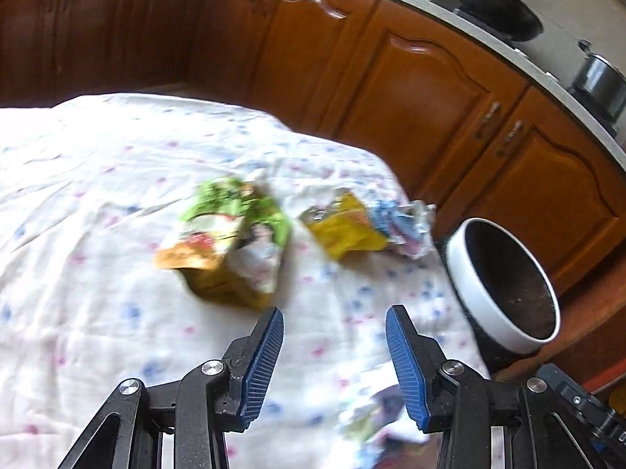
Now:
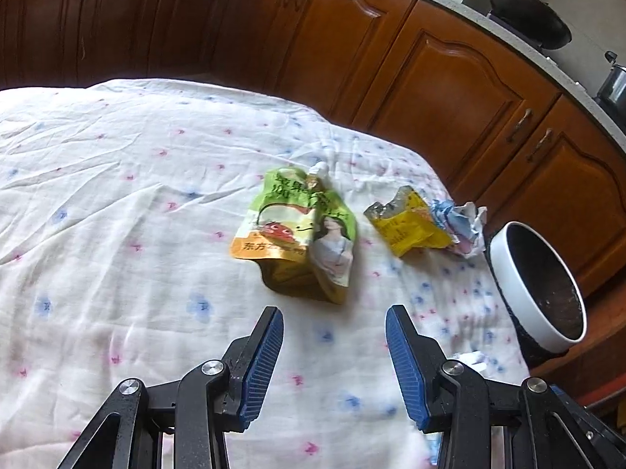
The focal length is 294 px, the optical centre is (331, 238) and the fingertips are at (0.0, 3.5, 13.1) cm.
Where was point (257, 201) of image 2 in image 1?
[188, 212]
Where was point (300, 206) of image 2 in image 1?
[229, 214]
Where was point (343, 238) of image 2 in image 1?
[270, 244]
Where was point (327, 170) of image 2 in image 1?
[266, 176]
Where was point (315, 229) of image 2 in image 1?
[240, 237]
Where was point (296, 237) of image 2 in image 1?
[217, 245]
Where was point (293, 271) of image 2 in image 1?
[214, 279]
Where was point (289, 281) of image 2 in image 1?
[211, 289]
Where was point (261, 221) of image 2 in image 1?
[188, 232]
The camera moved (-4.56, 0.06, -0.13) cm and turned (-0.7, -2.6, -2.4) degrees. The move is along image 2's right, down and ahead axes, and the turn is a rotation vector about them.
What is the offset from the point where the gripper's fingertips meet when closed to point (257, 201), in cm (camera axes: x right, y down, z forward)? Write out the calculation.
In image 1: (188, 212)
Lens distortion: too large to triangulate
Depth ≈ 21.8 cm
Right of the camera = (x - centre x) * depth / focal length = (257 - 331) * 21.8 / 294 = -5.5 cm
Down from the camera = (y - centre y) * depth / focal length = (201 - 238) * 21.8 / 294 = -2.7 cm
From the fingertips = (right, down, depth) - fingertips = (-5.5, -2.7, 21.8) - (0.0, 3.5, 13.1) = (-5.5, -6.2, 8.7) cm
Between the fingers? no
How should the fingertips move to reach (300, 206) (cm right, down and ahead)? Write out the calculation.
In image 1: (229, 214)
Lens distortion: too large to triangulate
Depth ≈ 23.0 cm
Right of the camera = (x - centre x) * depth / focal length = (300 - 331) * 23.0 / 294 = -2.4 cm
Down from the camera = (y - centre y) * depth / focal length = (206 - 238) * 23.0 / 294 = -2.5 cm
From the fingertips = (right, down, depth) - fingertips = (-2.4, -2.5, 23.0) - (0.0, 3.5, 13.1) = (-2.4, -6.0, 9.9) cm
Between the fingers? no
